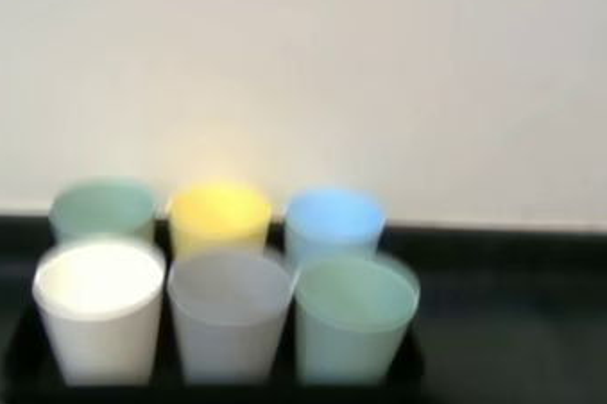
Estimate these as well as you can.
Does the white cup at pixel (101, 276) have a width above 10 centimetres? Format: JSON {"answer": false}
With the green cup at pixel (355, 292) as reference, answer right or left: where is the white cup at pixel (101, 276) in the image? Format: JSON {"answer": "left"}
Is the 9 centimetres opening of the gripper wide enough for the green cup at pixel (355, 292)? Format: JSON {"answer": true}
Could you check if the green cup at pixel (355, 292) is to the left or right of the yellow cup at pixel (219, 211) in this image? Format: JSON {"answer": "right"}
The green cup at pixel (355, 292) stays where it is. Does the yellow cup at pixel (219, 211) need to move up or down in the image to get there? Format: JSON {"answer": "down"}
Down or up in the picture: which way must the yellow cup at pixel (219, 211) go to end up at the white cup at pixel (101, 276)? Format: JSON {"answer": "down"}
